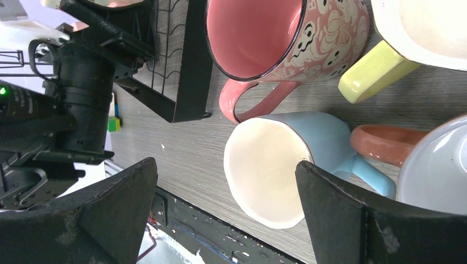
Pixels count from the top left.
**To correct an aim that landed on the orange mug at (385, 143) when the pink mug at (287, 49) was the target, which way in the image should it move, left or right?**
Left.

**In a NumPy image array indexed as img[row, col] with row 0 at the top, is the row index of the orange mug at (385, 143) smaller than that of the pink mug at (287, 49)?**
No.

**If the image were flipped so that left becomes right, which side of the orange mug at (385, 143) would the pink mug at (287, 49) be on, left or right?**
Right.

